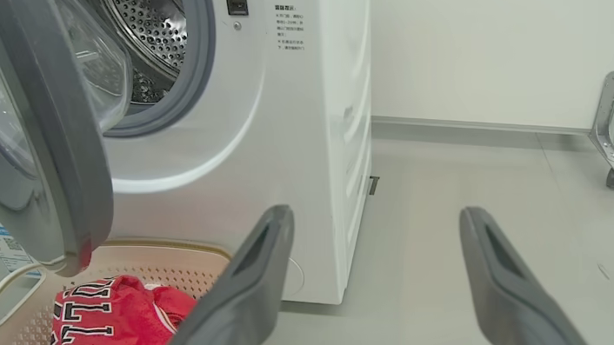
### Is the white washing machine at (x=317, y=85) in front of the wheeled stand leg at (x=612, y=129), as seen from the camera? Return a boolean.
true

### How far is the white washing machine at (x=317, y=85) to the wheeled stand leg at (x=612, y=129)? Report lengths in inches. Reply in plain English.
Roughly 36.1 in in a straight line.

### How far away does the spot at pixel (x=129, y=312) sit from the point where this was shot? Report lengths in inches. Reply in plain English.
Approximately 21.4 in.

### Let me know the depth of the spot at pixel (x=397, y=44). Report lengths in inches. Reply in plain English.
The spot at pixel (x=397, y=44) sits about 41.3 in away.

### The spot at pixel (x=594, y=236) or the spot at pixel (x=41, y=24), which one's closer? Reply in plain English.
The spot at pixel (x=41, y=24) is closest.

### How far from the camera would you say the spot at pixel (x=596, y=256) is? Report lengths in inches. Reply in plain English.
Close to 27.8 in.

